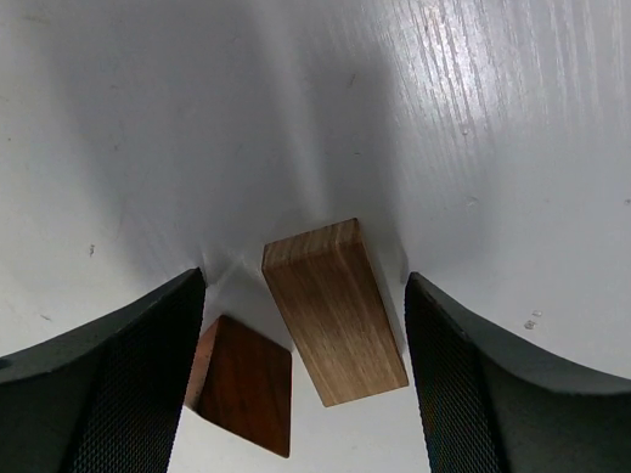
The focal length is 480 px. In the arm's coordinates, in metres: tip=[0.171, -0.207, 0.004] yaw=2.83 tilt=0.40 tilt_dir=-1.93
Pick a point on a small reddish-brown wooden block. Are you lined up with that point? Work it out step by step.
Small reddish-brown wooden block: pixel (240, 388)
Spot straight below the gripper: (301, 280)
Gap right in the image ~ -0.018 m
Gap up in the image ~ -0.027 m
Image right, in the arm's axes = (cos(yaw), sin(yaw)) = (cos(2.83), sin(2.83)) = (-0.952, 0.307)
Image up, in the arm's axes = (-sin(yaw), cos(yaw)) = (-0.307, -0.952)
Move = gap right * image right + gap up * image up = -0.018 * (-0.952, 0.307) + (-0.027) * (-0.307, -0.952) = (0.025, 0.020) m
Goal = tip + move = (0.171, -0.207) + (0.025, 0.020) = (0.196, -0.187) m
Length of the move = sqrt(0.025**2 + 0.020**2) = 0.032 m
Lined up (within 0.02 m)? 0.032 >= 0.02, so no
